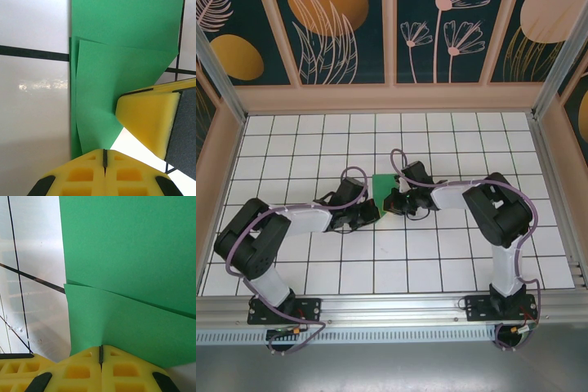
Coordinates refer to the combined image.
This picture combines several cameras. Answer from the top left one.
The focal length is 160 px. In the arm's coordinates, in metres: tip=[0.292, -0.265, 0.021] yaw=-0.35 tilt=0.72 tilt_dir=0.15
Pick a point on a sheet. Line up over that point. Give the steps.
Sheet: at (124, 61)
Where the gripper would land: (93, 150)
Error right in the image ~ 0.024 m
Error up in the image ~ 0.057 m
Image right, in the arm's axes = (cos(yaw), sin(yaw)) = (cos(-0.35), sin(-0.35)) = (0.939, -0.343)
Image up, in the arm's axes = (-sin(yaw), cos(yaw)) = (0.343, 0.939)
Move = error right * image right + error up * image up = 0.024 * (0.939, -0.343) + 0.057 * (0.343, 0.939) = (0.042, 0.045) m
Target = tip + move = (0.292, -0.265) + (0.042, 0.045) = (0.334, -0.220) m
Distance to move = sqrt(0.042**2 + 0.045**2) = 0.062 m
Lined up to begin with (within 0.02 m)? 0.062 >= 0.02, so no
